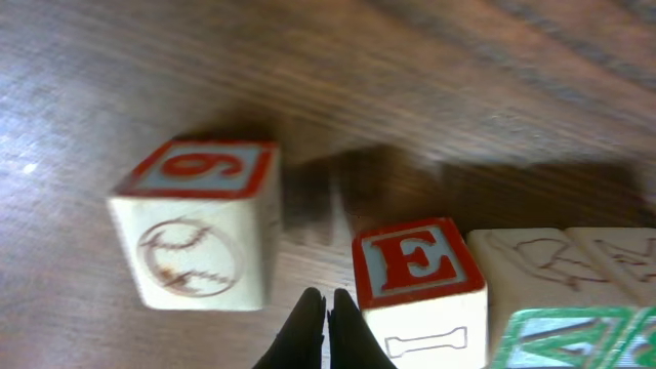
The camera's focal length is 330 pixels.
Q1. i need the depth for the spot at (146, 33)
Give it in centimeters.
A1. 7.5

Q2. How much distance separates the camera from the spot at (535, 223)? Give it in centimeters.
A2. 10.2

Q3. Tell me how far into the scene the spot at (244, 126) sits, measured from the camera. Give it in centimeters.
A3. 8.6

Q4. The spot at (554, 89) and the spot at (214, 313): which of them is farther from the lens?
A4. spot at (214, 313)

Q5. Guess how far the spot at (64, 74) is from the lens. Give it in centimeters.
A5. 7.9

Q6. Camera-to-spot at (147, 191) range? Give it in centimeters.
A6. 6.8

